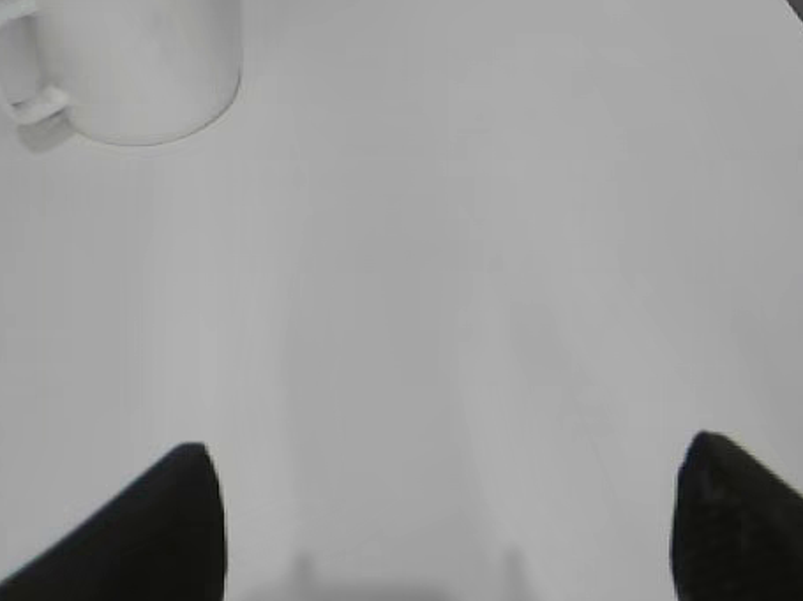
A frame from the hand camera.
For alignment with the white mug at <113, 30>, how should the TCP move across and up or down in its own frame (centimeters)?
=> left by 13.4 centimeters, up by 3.5 centimeters
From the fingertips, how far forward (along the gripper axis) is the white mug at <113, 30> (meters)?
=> 0.281 meters
